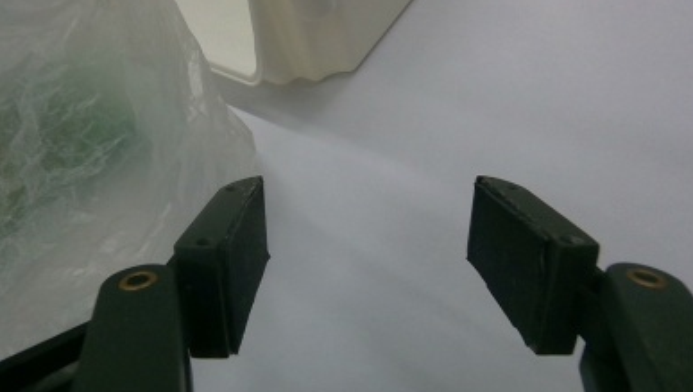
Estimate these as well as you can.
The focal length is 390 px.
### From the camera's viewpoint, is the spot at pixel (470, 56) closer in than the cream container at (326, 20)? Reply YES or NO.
NO

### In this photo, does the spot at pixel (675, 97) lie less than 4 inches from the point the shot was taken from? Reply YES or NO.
NO

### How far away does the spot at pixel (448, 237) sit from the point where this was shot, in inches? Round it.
7 inches

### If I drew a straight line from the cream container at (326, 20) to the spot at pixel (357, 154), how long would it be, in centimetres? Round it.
7 centimetres

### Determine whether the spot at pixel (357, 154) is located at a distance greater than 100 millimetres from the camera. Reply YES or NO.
YES

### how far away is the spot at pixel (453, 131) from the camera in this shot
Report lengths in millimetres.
197 millimetres

